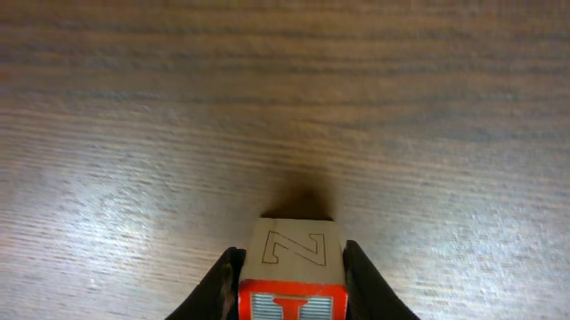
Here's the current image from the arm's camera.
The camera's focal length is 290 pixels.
What side-to-side motion aligns the claw with the block? I need it in millimetres. -> Right 3mm
depth from camera for the block
I need it in millimetres. -> Approx. 78mm
